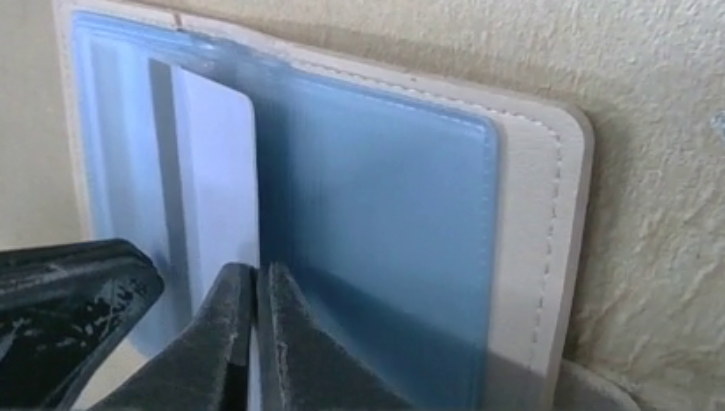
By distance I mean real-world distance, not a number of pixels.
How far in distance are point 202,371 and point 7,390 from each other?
10.1 cm

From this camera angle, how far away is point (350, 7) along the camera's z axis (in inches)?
5.31

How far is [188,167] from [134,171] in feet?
0.095

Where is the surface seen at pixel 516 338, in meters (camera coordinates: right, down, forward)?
(0.024, 0.021, 0.123)

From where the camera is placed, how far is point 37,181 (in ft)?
0.877

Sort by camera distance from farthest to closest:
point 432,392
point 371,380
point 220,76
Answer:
point 220,76 > point 432,392 > point 371,380

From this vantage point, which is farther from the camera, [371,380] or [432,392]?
[432,392]

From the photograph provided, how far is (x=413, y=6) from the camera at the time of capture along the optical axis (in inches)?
4.93

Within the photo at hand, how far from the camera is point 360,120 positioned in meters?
0.132

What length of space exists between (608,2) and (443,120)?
0.028 meters

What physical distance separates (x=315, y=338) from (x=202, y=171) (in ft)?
0.247

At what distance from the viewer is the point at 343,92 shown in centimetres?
13.3

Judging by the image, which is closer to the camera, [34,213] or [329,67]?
[329,67]

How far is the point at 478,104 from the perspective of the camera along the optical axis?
114 mm

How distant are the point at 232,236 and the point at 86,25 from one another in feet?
0.249

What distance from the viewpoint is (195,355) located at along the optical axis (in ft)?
0.306

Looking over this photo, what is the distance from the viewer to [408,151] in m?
0.127

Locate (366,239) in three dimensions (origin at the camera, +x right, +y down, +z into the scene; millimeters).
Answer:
(0, 6, 140)

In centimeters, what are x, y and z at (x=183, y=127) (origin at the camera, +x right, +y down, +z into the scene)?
(-4.1, -1.8, 16.9)

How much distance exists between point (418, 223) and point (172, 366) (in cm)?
5.3

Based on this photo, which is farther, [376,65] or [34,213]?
[34,213]

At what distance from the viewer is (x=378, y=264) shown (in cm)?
14.0

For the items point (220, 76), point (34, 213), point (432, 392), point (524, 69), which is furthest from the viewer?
point (34, 213)
